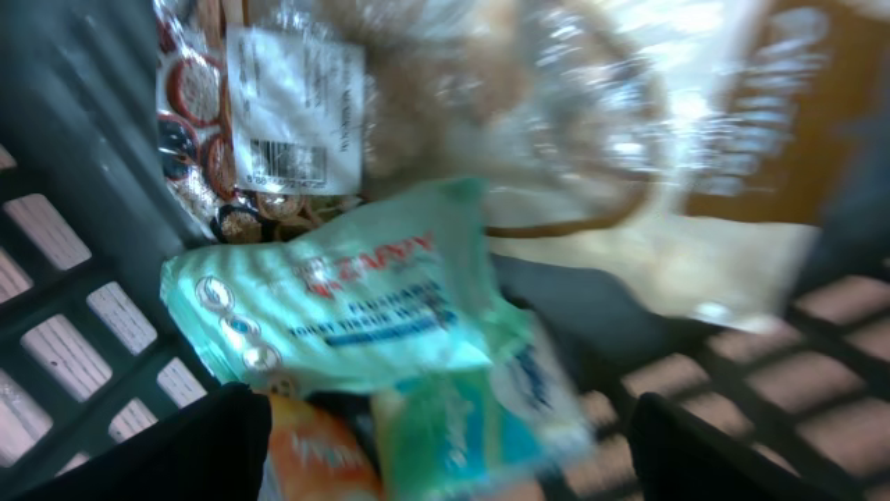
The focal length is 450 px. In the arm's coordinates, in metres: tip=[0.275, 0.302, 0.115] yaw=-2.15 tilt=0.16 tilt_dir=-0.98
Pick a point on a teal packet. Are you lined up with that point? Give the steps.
Teal packet: at (359, 306)
Spot straight below the gripper: (434, 305)
Offset right in the picture ≈ -0.024 m
Offset up in the picture ≈ -0.001 m
Picture right, in the arm's axes = (cos(yaw), sin(yaw)) = (cos(-2.15), sin(-2.15)) = (-0.547, -0.837)
Picture up, in the arm's axes = (-sin(yaw), cos(yaw)) = (0.837, -0.547)
Move = offset right × picture right + offset up × picture up = -0.024 × (-0.547, -0.837) + (-0.001) × (0.837, -0.547) = (0.012, 0.021) m
New position = tip + move = (0.275, 0.302) + (0.012, 0.021) = (0.287, 0.323) m
Length of the move = √(0.012² + 0.021²) = 0.024 m
Lined up (within 0.02 m)? 0.024 ≥ 0.02, so no
